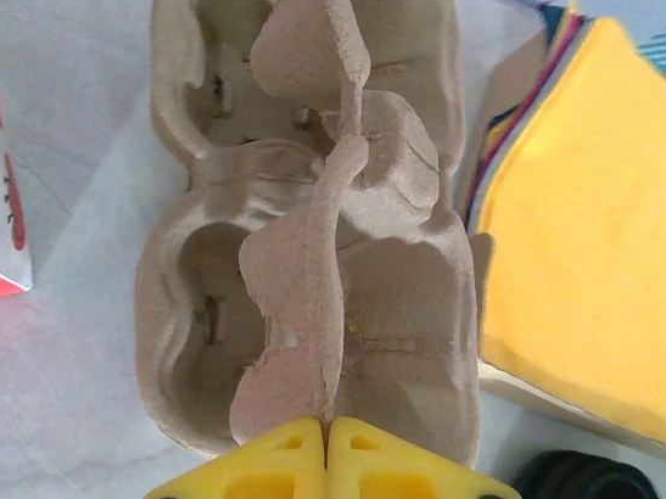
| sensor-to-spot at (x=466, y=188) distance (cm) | 28 |
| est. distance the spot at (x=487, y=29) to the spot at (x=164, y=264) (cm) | 28 |
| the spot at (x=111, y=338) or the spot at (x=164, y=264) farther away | spot at (x=111, y=338) |
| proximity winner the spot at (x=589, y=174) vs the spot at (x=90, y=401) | spot at (x=90, y=401) |
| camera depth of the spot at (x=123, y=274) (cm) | 22 |
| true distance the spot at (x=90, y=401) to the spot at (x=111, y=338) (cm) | 3 |
